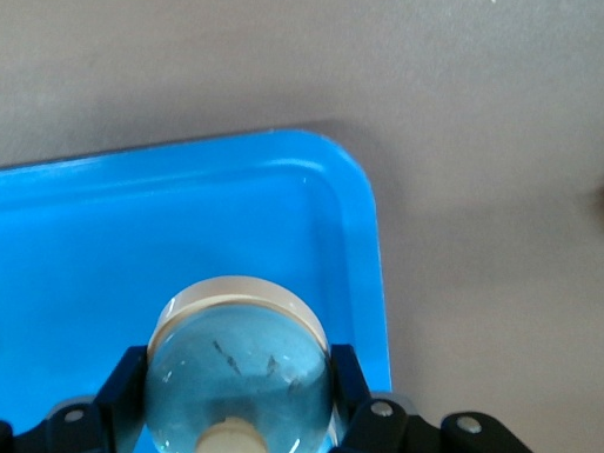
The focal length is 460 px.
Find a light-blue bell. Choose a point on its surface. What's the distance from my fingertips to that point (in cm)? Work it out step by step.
Where the fingertips would meet: at (239, 364), depth ≈ 16.4 cm
Light-blue bell: at (237, 355), depth ≈ 11.9 cm
Forward = object depth − fingertip depth = 11.9 − 16.4 = -4.5 cm
Right of the fingertips ≈ 0.3 cm
Down from the fingertips ≈ -1.9 cm
Total distance = √(forward² + right² + down²) = √((-4.5)² + 0.3² + (-1.9)²) = 4.9 cm
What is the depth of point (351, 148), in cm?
21.3
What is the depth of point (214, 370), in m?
0.12
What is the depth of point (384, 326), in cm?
20.1
